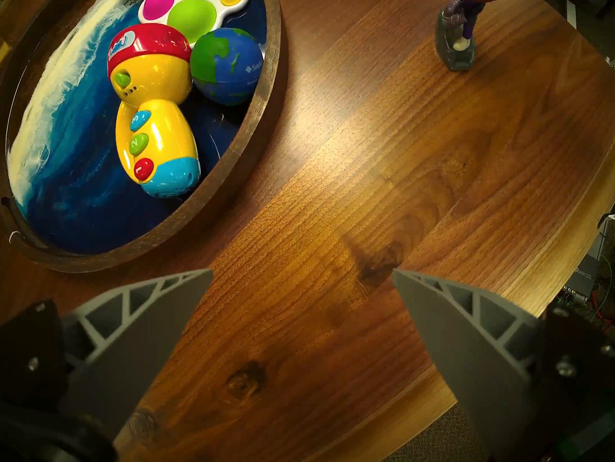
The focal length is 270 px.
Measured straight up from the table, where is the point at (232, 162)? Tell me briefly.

The point at (232, 162) is 45mm above the table.

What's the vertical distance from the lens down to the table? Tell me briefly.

The camera is 253mm above the table.

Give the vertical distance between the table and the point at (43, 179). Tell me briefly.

The point at (43, 179) is 15mm above the table.

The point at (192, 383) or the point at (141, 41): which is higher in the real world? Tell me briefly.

The one that's higher is the point at (141, 41).

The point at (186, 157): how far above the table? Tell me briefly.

Measured up from the table, the point at (186, 157) is at 51mm.

